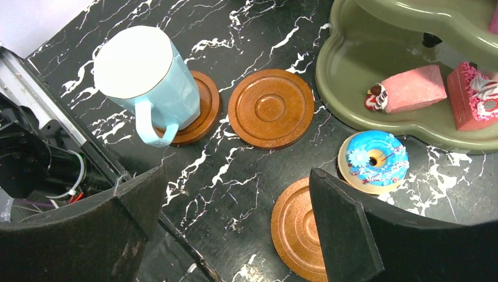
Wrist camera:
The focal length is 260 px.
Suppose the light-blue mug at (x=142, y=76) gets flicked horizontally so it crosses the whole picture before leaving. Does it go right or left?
Right
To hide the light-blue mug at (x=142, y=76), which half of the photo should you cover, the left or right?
Left
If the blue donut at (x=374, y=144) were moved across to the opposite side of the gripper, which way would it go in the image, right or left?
Left
